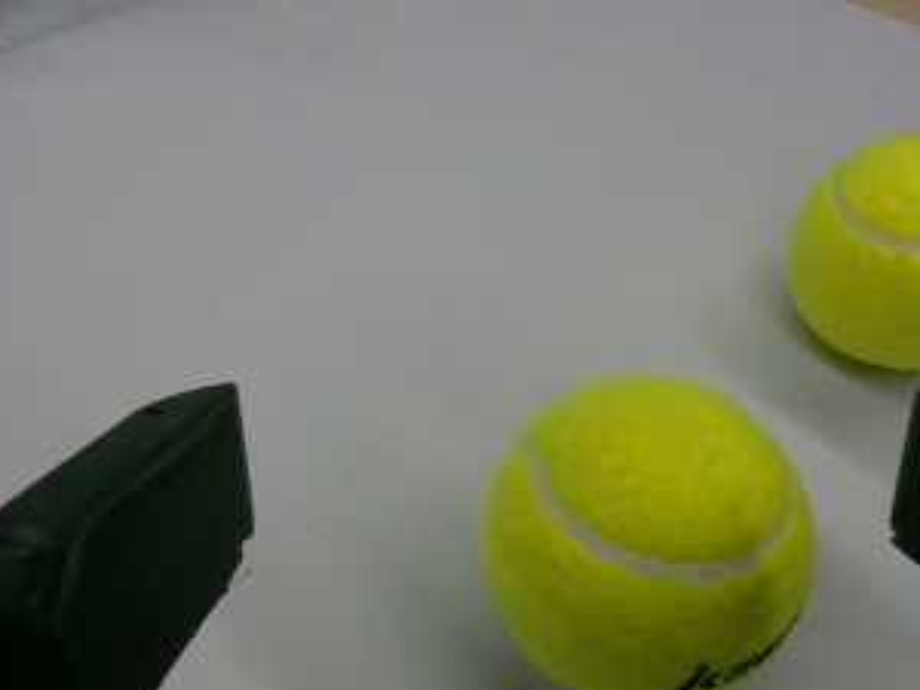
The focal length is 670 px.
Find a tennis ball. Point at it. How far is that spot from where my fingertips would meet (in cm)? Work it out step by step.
Where the fingertips would meet: at (566, 406), depth ≈ 11.2 cm
Tennis ball: at (648, 529), depth ≈ 10.9 cm
Ahead = object depth − fingertip depth = 10.9 − 11.2 = -0.3 cm
Right of the fingertips ≈ 1.3 cm
Down from the fingertips ≈ 2.0 cm
Straight-line distance = √(ahead² + right² + down²) = √((-0.3)² + 1.3² + 2.0²) = 2.4 cm
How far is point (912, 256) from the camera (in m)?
0.16
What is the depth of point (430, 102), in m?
0.28
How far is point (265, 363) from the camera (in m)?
0.20
